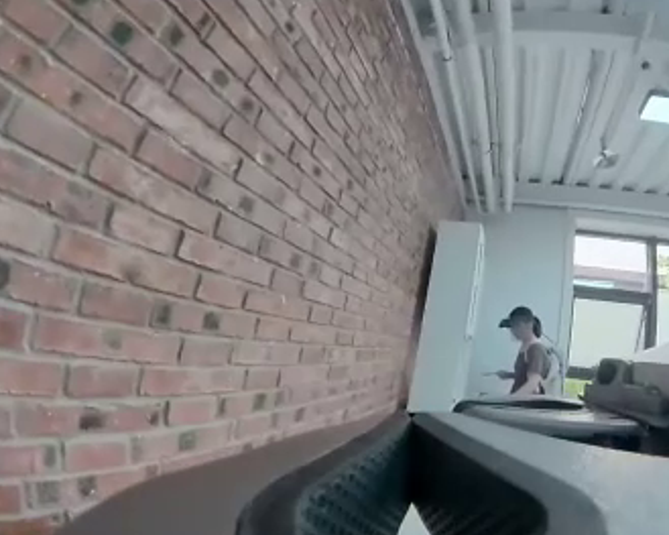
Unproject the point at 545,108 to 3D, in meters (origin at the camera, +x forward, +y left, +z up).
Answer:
(1.724, -1.482, 1.182)

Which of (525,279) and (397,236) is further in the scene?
(525,279)

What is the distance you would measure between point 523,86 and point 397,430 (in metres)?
2.334

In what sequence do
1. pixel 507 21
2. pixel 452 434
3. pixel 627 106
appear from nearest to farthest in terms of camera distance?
1. pixel 452 434
2. pixel 507 21
3. pixel 627 106

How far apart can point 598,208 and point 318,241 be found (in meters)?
2.935

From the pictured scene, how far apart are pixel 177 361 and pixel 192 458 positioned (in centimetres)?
21.4

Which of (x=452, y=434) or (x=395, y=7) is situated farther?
(x=395, y=7)

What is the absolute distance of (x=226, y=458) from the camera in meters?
0.628

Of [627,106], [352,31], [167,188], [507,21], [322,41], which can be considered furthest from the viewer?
[627,106]

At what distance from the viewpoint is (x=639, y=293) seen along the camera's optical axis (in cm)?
207.5

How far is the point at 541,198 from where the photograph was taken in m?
2.498

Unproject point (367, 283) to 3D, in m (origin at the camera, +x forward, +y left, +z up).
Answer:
(1.147, -0.121, -0.061)

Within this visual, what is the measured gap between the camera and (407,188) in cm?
140.2

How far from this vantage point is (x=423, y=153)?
1560 mm

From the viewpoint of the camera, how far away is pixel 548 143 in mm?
2036

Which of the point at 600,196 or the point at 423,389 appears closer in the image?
the point at 423,389

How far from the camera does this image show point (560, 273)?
2.314 meters

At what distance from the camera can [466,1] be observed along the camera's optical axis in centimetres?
92.8

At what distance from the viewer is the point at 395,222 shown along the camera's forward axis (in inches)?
51.83

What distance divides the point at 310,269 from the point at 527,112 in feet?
6.915

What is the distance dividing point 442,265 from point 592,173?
6.441ft

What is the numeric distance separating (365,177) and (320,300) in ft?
1.475

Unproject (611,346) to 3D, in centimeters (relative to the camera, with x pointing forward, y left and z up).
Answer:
(212.0, -258.3, -78.7)
